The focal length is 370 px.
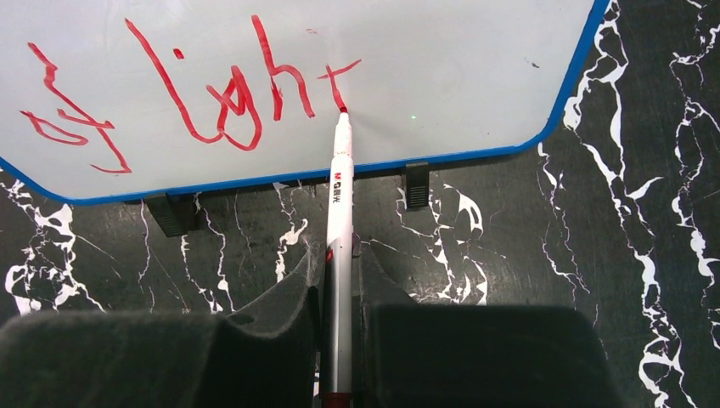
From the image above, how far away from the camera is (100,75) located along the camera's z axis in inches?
6.13

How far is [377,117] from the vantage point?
7.12 inches

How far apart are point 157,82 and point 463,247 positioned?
0.190 meters

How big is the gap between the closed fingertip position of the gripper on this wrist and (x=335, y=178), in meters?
0.030

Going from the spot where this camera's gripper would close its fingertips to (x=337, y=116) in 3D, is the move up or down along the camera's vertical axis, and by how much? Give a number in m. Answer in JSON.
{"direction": "up", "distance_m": 0.062}

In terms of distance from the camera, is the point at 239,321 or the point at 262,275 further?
the point at 262,275

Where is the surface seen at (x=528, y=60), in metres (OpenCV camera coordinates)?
(0.073, -0.064, 0.159)

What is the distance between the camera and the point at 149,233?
0.815 feet

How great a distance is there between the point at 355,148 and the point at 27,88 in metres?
0.149

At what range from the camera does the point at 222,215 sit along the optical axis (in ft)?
0.802

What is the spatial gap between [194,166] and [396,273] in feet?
0.449

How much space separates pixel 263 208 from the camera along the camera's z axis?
243 mm

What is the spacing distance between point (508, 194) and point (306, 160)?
0.422 ft

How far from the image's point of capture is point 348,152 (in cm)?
16.4

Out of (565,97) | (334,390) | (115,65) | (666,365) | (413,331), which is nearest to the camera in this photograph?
(413,331)

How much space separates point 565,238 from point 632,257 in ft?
0.140

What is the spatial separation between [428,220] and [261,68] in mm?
135

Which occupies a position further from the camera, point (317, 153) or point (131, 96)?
point (317, 153)

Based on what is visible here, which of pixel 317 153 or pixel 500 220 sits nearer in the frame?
pixel 317 153

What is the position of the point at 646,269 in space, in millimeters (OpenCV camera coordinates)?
(179, 38, 228)

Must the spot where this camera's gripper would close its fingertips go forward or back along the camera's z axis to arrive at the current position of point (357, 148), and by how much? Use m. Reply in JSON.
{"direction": "forward", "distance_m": 0.047}

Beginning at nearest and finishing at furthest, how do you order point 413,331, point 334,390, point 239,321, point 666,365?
point 413,331
point 239,321
point 334,390
point 666,365

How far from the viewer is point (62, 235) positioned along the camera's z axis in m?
0.251

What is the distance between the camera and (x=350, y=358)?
108mm

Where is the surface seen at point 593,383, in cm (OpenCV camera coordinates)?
(1.9, 1.5, 3.0)

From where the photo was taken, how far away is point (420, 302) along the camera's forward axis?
23.7 cm

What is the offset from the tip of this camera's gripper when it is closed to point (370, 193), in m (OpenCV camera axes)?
(0.014, -0.027, 0.089)
